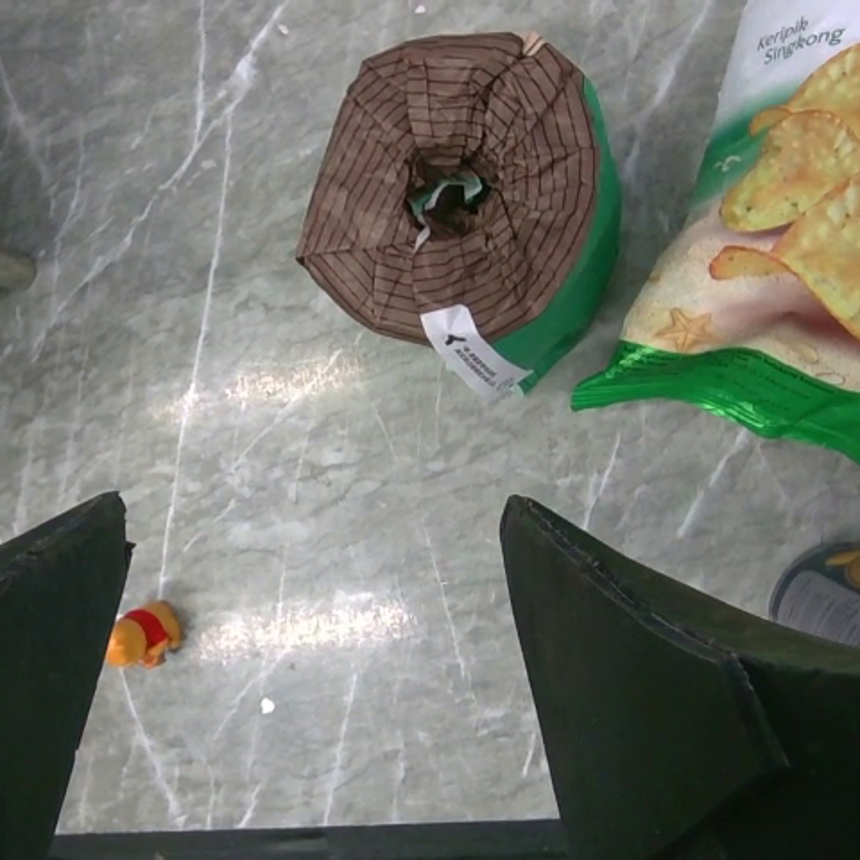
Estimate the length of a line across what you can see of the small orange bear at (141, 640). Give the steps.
True span ≈ 3.5 cm
Edge pixels: (128, 612), (154, 665)
Span in the image = sqrt((154 - 128)^2 + (665 - 612)^2) = 59 px
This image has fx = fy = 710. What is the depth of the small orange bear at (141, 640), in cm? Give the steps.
Distance = focal length * true span / span in the image = 710 * 3.5 / 59 = 42.1 cm
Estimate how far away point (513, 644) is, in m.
0.369
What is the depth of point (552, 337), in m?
0.288
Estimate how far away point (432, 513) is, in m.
0.378
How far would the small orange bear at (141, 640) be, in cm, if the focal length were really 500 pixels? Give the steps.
Distance = focal length * true span / span in the image = 500 * 3.5 / 59 = 29.7 cm
